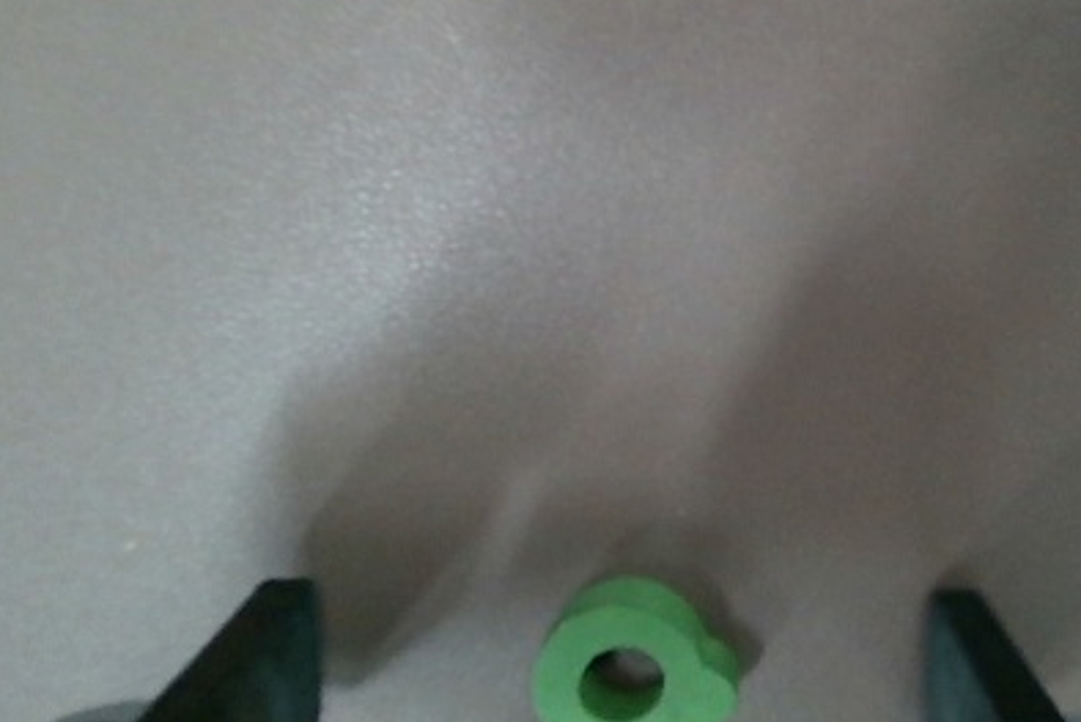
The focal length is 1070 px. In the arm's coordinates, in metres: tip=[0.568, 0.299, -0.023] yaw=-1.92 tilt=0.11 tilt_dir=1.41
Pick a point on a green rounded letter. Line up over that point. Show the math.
Green rounded letter: at (626, 695)
Where the gripper would land: (631, 613)
Offset right in the picture ≈ 0.002 m
Offset up in the picture ≈ -0.002 m
Picture right, in the arm's axes = (cos(yaw), sin(yaw)) = (cos(-1.92), sin(-1.92)) = (-0.342, -0.940)
Picture up, in the arm's axes = (-sin(yaw), cos(yaw)) = (0.940, -0.342)
Move = offset right × picture right + offset up × picture up = 0.002 × (-0.342, -0.940) + (-0.002) × (0.940, -0.342) = (-0.003, -0.001) m
New position = tip + move = (0.568, 0.299) + (-0.003, -0.001) = (0.565, 0.298) m
Length of the move = √((-0.003)² + (-0.001)²) = 0.003 m
Lined up already (within 0.02 m)? 0.003 < 0.02, so yes
